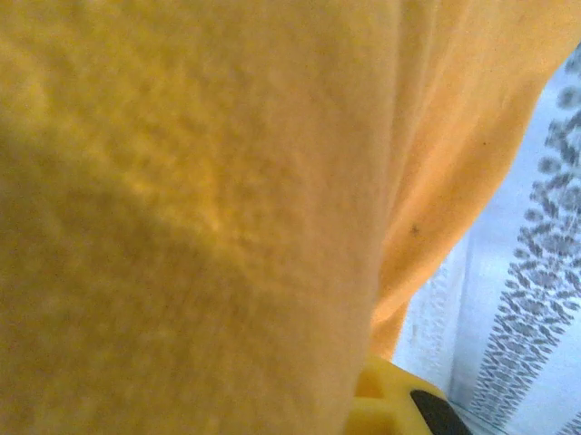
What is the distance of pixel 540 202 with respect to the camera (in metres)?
0.303

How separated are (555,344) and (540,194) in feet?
0.821

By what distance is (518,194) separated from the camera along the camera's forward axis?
31.0cm

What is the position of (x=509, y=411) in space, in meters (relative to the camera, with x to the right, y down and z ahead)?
(0.419, 0.357, 0.657)

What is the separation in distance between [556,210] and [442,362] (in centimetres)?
26.8

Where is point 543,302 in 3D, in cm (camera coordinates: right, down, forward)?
(28.7, 9.1, 39.2)

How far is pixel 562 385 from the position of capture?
1.605 feet

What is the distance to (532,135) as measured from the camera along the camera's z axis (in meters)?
0.266

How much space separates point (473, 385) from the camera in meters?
0.670

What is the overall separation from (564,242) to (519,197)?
0.061 meters

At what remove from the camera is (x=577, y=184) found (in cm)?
27.3

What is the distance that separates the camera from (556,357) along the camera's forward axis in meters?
0.449

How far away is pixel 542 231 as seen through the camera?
0.324m

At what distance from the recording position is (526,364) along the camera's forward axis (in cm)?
50.6

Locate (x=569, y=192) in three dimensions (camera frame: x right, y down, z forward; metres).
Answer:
(0.228, -0.022, 0.282)

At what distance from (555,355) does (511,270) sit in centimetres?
16.7
